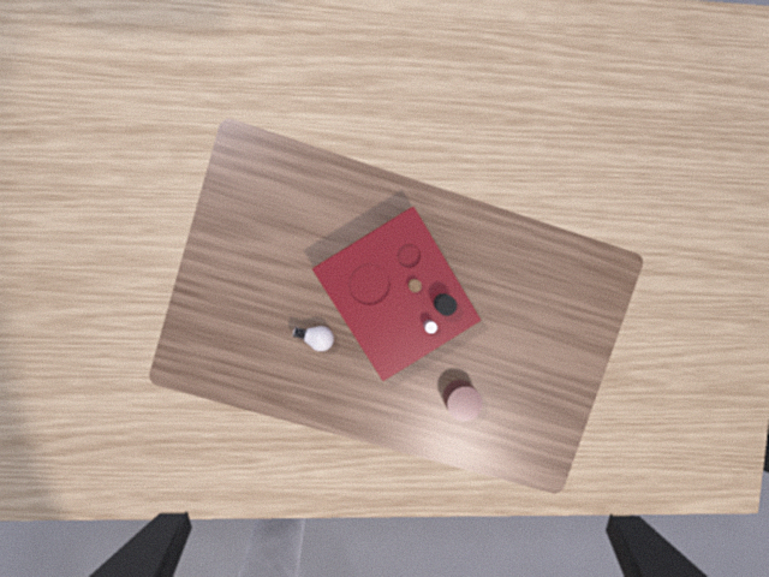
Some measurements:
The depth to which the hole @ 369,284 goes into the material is 0.004 m.
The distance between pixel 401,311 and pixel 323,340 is 0.076 m.
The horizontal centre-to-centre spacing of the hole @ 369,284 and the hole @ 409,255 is 0.044 m.
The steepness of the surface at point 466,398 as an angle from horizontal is 0°.
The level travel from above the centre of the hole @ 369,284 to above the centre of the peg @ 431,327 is 0.066 m.
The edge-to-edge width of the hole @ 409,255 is 0.021 m.
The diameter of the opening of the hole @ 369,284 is 0.037 m.
